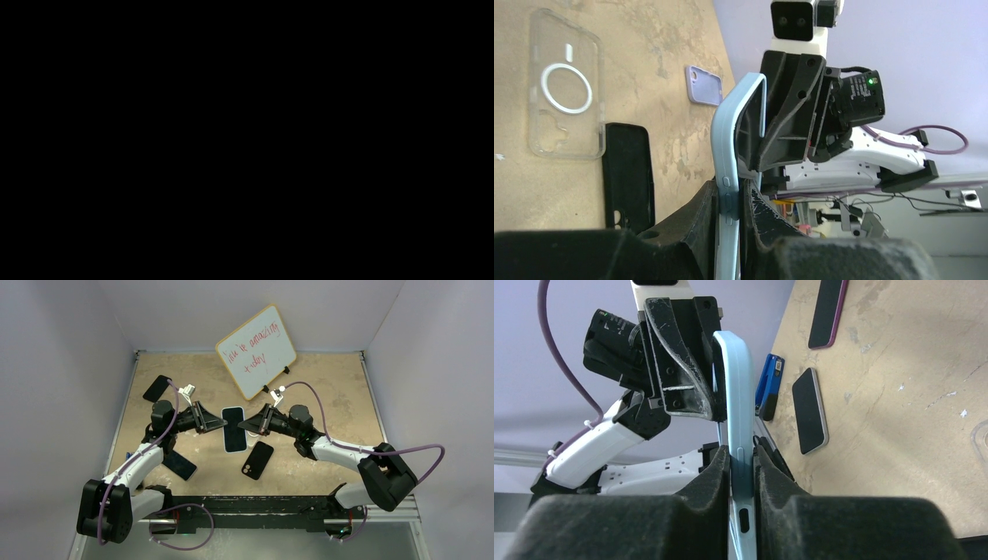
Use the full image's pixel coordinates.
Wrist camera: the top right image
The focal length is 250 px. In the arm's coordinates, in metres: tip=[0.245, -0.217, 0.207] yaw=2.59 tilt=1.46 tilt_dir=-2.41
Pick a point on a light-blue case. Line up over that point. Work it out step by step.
Light-blue case: at (722, 146)
Where the gripper would land: (520, 206)
Error right in the picture ≈ -0.037 m, ignoring height (the point only appears right of the landing spot because of the viewpoint)
Error up in the picture ≈ 0.008 m
Picture right, in the arm's axes = (cos(yaw), sin(yaw)) = (cos(2.59), sin(2.59)) = (-0.852, 0.524)
Picture up, in the arm's axes = (-sin(yaw), cos(yaw)) = (-0.524, -0.852)
Move = error right · picture right + error up · picture up = -0.037 · (-0.852, 0.524) + 0.008 · (-0.524, -0.852) = (0.027, -0.026) m
Goal = tip + move = (0.245, -0.217) + (0.027, -0.026) = (0.272, -0.243) m
Length of the move = √(0.027² + (-0.026)²) = 0.037 m
Lined up to begin with (within 0.02 m)? 0.037 ≥ 0.02, so no
